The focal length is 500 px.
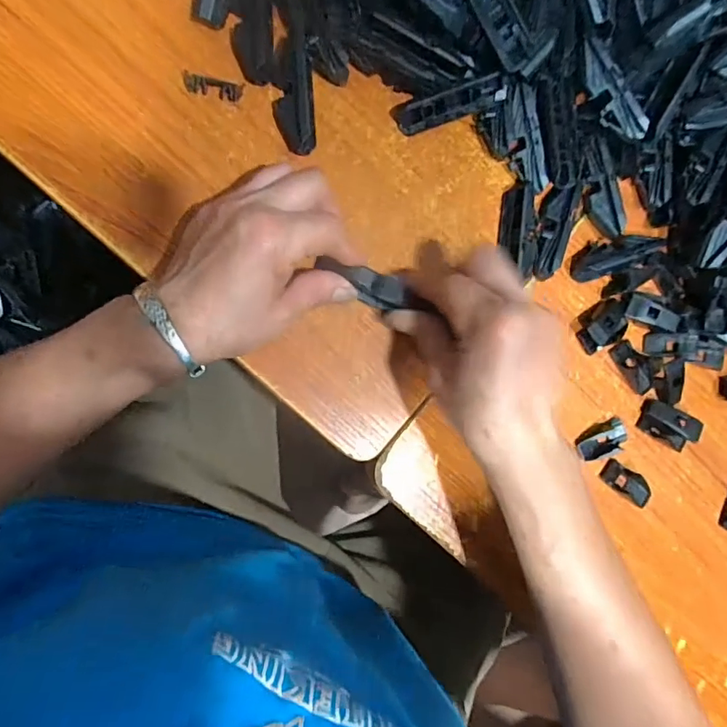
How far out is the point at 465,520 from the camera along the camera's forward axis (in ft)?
1.134

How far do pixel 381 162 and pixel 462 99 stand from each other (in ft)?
0.228

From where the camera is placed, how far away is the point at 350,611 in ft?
1.104

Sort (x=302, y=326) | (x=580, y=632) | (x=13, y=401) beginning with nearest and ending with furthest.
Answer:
(x=13, y=401) → (x=580, y=632) → (x=302, y=326)

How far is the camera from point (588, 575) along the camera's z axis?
0.887 ft

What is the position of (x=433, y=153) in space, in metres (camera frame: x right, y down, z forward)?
(0.049, -0.147, 0.353)

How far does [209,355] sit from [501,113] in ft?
0.841

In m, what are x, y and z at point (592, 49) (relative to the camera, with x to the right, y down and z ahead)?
(0.154, -0.210, 0.338)

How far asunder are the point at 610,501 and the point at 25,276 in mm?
767

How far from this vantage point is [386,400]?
0.338m

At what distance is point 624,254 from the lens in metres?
0.365

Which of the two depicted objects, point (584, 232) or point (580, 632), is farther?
point (584, 232)

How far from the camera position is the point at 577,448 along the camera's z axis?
1.202 ft

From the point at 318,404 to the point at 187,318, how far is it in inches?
4.21

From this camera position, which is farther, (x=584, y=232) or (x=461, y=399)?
(x=584, y=232)

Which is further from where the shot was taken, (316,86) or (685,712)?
(316,86)

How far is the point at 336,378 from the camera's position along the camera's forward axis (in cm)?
33.4

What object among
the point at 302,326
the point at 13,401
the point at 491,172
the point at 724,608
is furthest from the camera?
the point at 724,608

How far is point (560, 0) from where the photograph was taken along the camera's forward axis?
331 mm

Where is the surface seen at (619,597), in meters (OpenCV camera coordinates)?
(0.140, 0.127, 0.275)

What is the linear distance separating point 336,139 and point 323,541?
0.321 metres

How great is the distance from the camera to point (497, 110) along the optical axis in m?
0.348

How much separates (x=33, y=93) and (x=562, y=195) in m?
0.347
